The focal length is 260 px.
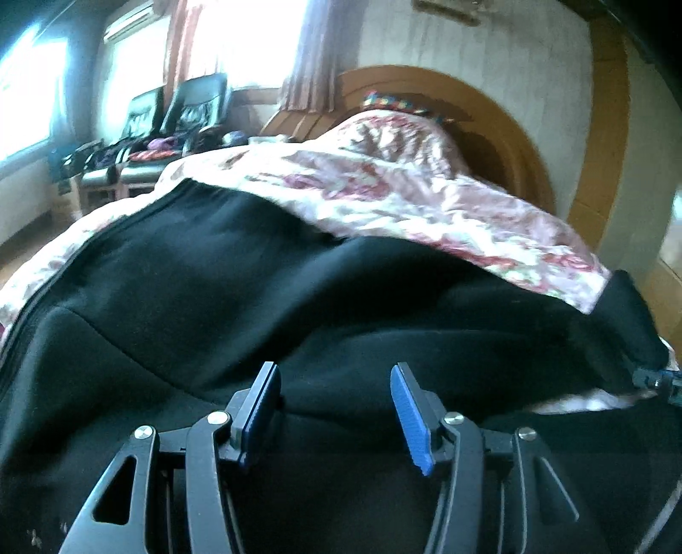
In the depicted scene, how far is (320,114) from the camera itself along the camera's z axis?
1370mm

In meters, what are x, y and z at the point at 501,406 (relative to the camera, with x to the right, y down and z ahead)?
(0.101, 0.066, 0.127)

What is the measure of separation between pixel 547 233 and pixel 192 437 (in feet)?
2.526

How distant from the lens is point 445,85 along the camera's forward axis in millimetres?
1133

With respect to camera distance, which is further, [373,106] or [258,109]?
[258,109]

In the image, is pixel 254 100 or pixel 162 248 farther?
pixel 254 100

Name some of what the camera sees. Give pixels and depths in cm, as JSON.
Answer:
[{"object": "curved wooden headboard", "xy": [503, 128], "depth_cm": 119.9}, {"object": "floral bedspread", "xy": [384, 188], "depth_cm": 52.5}]

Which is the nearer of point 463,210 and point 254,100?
point 463,210

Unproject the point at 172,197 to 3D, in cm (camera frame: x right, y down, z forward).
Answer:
(-17.8, -11.0, 23.2)

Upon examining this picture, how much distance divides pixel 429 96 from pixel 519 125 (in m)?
0.667

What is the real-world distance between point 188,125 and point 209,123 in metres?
0.227

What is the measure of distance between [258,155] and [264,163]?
6.1 centimetres

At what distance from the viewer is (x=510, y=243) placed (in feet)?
1.317

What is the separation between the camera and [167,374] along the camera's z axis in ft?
0.363

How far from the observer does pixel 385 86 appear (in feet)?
3.990

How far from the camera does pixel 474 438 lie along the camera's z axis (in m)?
0.064

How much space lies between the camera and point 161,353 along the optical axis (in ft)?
0.384

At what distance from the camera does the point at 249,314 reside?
0.154 metres
